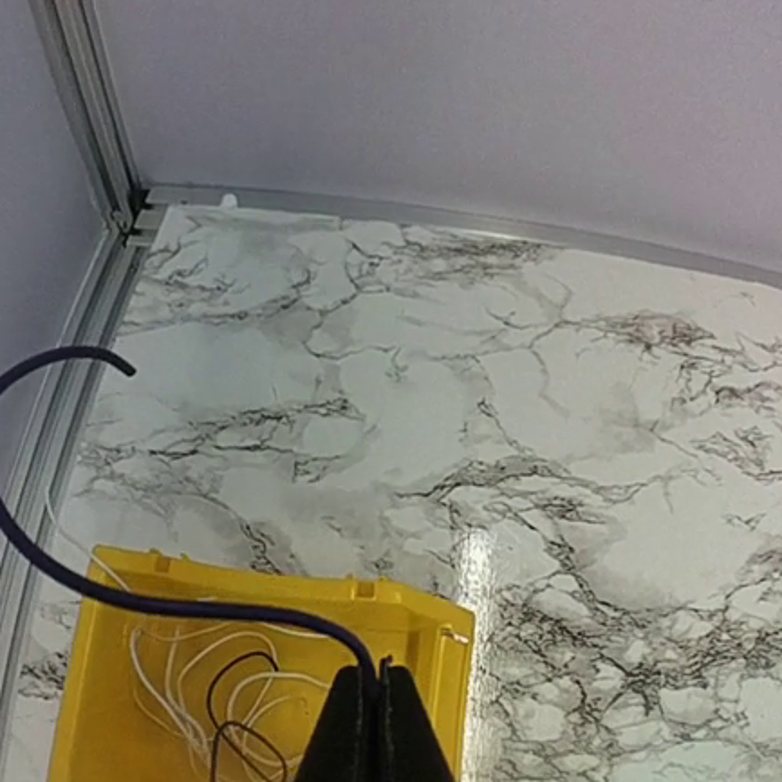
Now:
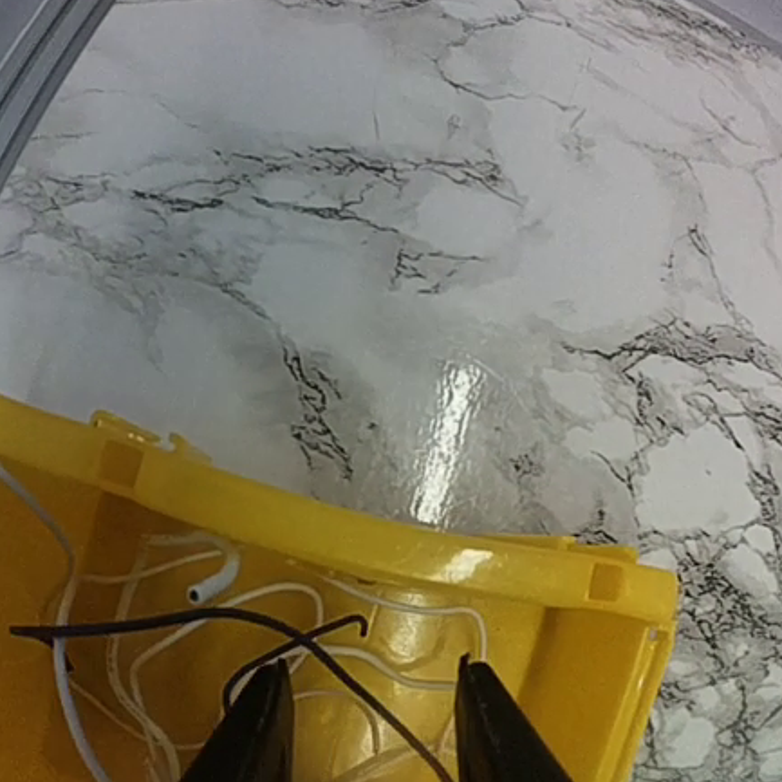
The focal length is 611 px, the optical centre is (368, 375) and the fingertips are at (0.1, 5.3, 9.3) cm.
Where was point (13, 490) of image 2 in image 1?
[118, 583]
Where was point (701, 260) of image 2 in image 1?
[489, 421]
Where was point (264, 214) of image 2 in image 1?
[220, 454]
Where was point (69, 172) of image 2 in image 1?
[111, 443]
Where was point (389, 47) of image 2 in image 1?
[276, 339]
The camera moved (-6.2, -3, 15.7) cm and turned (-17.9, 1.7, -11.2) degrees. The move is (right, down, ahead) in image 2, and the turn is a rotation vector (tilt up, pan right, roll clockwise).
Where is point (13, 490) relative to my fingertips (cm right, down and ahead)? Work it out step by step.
Match in image 1: (118, 583)
Lens distortion: too large to triangulate
Depth: about 9.5 cm
Right of the camera: about -6.3 cm
Down from the camera: about 2.1 cm
From the fingertips = (right, down, depth) - fingertips = (-6.3, 2.1, 9.5) - (0.1, 5.3, 9.3) = (-6.4, -3.2, 0.2) cm
Would the fingertips close on that exact spot? no
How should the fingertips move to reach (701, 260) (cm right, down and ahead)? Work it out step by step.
Match in image 1: (489, 421)
Lens distortion: too large to triangulate
Depth: about 21.2 cm
Right of the camera: about 13.0 cm
Down from the camera: about -4.5 cm
From the fingertips = (right, down, depth) - fingertips = (13.0, -4.5, 21.2) - (0.1, 5.3, 9.3) = (12.9, -9.8, 11.9) cm
Would the fingertips close on that exact spot? no
